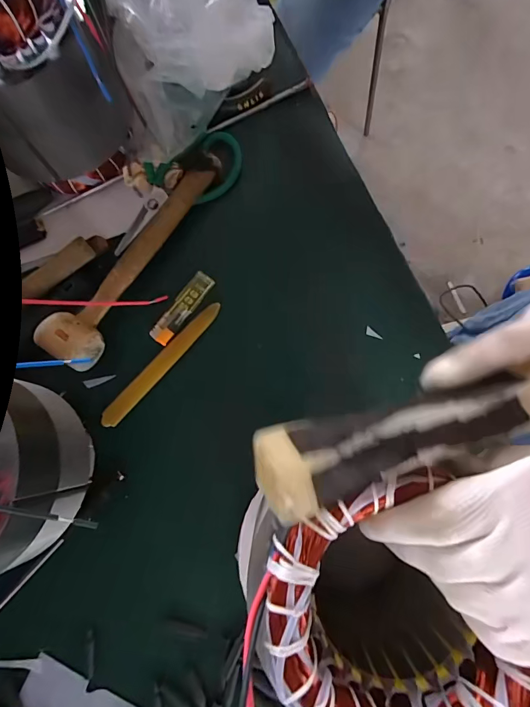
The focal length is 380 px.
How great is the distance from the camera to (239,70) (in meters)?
0.375

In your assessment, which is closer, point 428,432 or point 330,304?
point 428,432

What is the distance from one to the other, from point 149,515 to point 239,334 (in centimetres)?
20.3

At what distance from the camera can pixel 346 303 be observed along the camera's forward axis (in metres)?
0.392

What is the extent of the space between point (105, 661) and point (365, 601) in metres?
0.231

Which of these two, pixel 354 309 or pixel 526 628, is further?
pixel 354 309

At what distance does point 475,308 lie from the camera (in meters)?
1.172

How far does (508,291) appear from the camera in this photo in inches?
29.19

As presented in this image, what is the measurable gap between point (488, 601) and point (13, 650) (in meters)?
0.391

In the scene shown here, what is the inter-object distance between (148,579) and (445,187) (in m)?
1.291

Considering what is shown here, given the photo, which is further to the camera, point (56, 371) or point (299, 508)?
point (56, 371)

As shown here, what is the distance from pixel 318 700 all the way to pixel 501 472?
0.428 ft

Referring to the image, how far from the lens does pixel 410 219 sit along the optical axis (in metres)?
1.217

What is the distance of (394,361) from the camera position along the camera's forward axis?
0.390 meters

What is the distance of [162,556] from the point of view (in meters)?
0.355

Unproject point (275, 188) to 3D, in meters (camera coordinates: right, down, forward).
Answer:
(0.013, -0.199, 0.455)

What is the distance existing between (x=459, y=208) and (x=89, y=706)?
4.579ft

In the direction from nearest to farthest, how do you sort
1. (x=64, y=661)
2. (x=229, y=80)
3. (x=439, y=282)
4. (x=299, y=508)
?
(x=299, y=508) < (x=64, y=661) < (x=229, y=80) < (x=439, y=282)

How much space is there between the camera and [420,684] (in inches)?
7.81

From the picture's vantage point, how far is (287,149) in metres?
0.456

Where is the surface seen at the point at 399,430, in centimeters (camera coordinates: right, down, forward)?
(6.1, 3.5, 17.0)

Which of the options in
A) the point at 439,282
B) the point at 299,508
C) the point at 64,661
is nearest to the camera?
the point at 299,508

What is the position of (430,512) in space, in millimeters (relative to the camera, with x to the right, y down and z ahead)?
(75, 72, 170)
